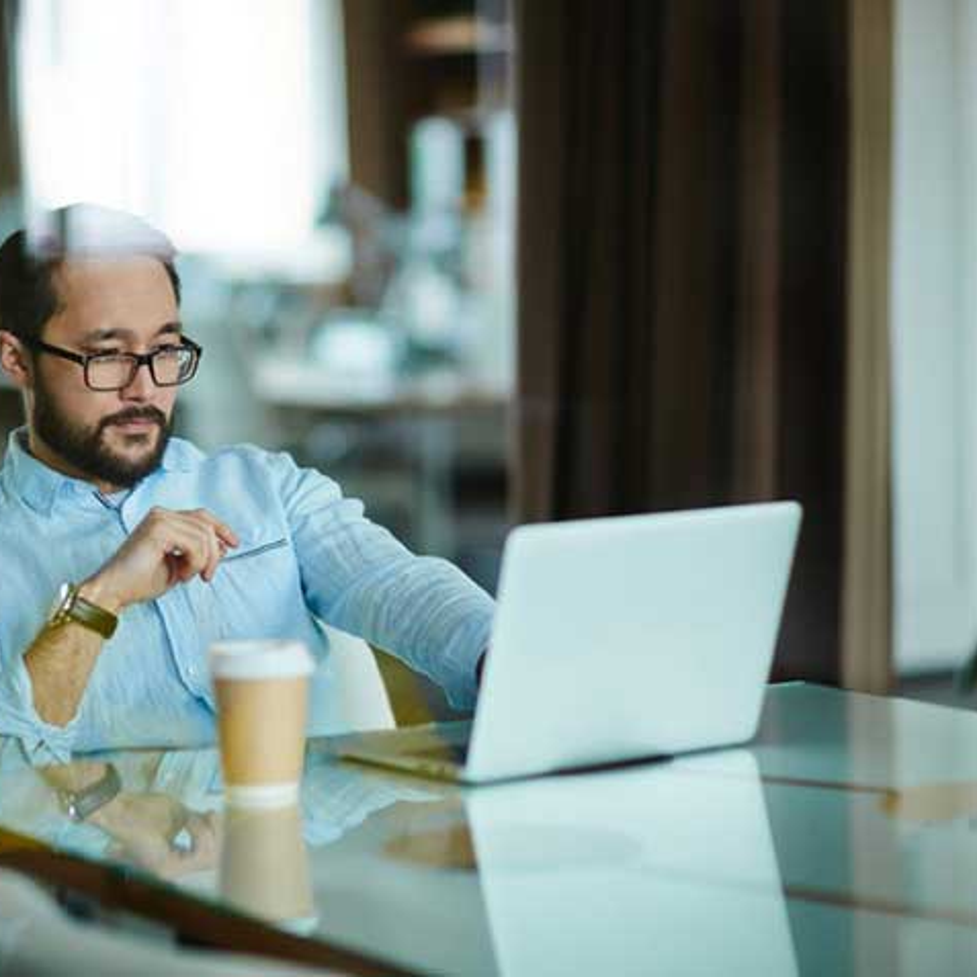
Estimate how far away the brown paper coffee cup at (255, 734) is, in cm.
400.3
